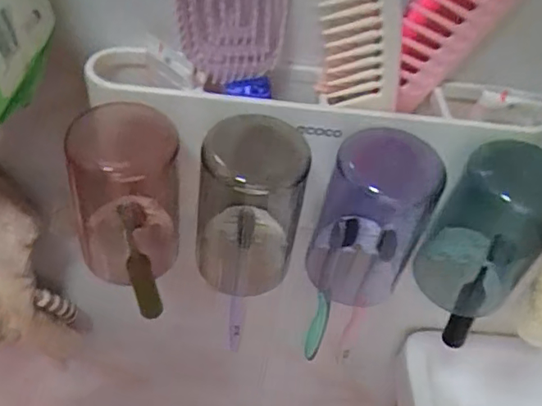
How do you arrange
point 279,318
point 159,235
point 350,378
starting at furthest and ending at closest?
1. point 350,378
2. point 279,318
3. point 159,235

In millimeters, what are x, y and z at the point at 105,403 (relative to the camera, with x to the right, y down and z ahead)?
(-254, 307, 804)

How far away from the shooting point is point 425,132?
345 millimetres

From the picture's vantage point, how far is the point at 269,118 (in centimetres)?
33.5

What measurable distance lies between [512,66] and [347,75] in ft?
0.397

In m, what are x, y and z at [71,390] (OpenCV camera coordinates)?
(-0.291, 0.275, 0.766)

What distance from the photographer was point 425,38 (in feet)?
1.174

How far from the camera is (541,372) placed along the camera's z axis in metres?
0.585

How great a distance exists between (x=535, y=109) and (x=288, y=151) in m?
0.156

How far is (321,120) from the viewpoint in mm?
342

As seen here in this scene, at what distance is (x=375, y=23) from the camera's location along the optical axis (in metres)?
0.317

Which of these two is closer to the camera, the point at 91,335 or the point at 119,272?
the point at 119,272

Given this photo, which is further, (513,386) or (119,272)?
(513,386)

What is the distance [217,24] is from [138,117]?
9.2 centimetres

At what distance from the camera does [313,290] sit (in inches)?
20.58

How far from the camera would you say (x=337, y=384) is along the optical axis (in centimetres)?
70.4

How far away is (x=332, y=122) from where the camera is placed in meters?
0.346

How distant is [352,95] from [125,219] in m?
0.176

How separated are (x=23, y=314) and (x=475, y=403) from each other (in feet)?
1.652

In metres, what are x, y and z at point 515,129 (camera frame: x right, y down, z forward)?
(0.156, -0.047, 0.345)

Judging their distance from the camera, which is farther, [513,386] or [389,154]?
[513,386]

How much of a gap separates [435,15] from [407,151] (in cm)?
9.7

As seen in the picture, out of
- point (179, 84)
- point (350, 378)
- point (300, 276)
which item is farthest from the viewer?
point (350, 378)
